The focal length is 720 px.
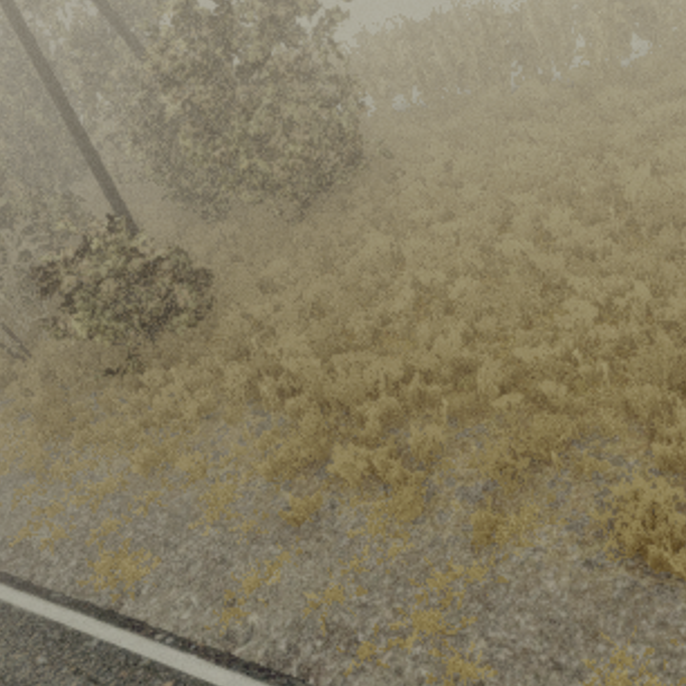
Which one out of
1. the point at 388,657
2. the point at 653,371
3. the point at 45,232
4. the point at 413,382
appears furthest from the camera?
the point at 45,232

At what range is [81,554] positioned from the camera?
964 centimetres

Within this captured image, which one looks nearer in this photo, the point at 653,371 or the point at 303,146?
the point at 653,371

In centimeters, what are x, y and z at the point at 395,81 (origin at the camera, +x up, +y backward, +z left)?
(702, -1865, -143)

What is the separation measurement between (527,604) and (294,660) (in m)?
2.30

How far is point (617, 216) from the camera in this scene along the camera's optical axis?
34.9ft

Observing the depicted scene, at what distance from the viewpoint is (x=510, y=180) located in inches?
473

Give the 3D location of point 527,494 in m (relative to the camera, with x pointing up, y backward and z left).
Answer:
(-1.55, -7.57, -1.95)

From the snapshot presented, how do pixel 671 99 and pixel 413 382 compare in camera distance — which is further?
pixel 671 99

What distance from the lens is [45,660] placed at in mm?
8220

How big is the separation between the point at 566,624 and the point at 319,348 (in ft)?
18.6

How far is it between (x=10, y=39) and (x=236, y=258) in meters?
9.42

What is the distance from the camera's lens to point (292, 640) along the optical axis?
24.1 feet

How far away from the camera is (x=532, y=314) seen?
994 centimetres

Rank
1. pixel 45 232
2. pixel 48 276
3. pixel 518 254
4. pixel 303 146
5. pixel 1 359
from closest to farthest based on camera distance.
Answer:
pixel 518 254 < pixel 48 276 < pixel 303 146 < pixel 1 359 < pixel 45 232

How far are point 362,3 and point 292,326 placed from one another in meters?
26.8

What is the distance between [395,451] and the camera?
28.1ft

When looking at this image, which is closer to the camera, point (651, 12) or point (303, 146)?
point (303, 146)

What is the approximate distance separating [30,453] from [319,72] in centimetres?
878

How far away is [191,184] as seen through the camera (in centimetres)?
1602

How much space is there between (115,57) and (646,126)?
12431mm

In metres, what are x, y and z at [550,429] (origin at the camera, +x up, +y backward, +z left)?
(-0.93, -7.96, -2.31)

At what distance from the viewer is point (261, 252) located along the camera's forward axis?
44.2 ft
